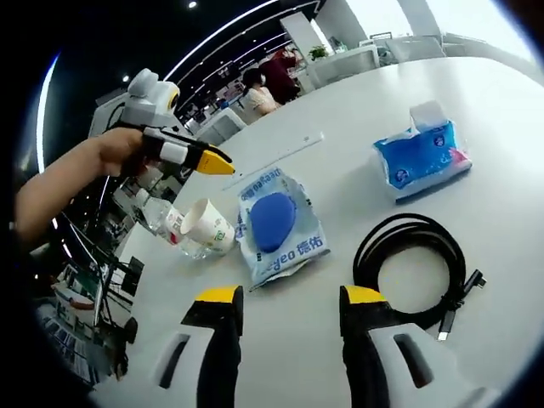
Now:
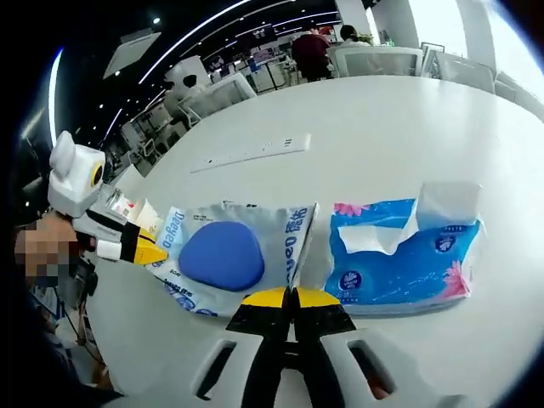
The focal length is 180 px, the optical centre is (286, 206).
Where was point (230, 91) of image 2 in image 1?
[225, 125]
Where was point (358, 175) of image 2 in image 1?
[369, 139]
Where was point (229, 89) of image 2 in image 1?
[224, 123]
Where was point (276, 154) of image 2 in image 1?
[300, 149]
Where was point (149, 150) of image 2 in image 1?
hidden
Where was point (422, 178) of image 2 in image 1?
[410, 126]
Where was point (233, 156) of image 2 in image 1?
[260, 165]
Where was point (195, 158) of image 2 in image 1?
[219, 181]
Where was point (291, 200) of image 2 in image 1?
[331, 167]
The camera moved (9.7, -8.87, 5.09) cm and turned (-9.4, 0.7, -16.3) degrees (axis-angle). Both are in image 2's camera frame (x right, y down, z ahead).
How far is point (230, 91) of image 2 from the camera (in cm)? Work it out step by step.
In image 1: (225, 125)
Lens distortion: too large to triangulate
Estimated depth ≈ 86.0 cm
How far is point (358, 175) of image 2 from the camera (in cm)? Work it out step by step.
In image 1: (369, 139)
Lens distortion: too large to triangulate
Estimated depth ≈ 25.1 cm
